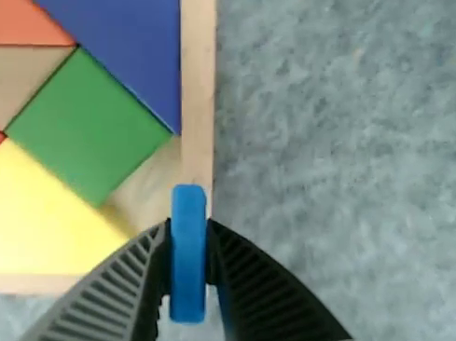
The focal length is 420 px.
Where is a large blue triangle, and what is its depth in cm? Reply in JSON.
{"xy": [116, 17], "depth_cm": 11.2}
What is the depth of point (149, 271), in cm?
9.9
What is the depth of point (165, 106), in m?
0.122
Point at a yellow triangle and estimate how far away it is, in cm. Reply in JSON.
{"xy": [13, 222], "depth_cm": 13.8}
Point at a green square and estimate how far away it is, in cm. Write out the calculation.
Position in the image: (88, 129)
Opposite edges: (41, 88), (131, 172)
Apparent span = √((131 − 41)² + (172 − 88)²) = 123 px
Physical span ≈ 3.4 cm
Depth = focal length × physical span ÷ apparent span = 420 × 3.4 ÷ 123 = 11.6 cm
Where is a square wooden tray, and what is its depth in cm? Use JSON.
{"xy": [197, 63], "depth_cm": 11.6}
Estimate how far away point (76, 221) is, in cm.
13.9
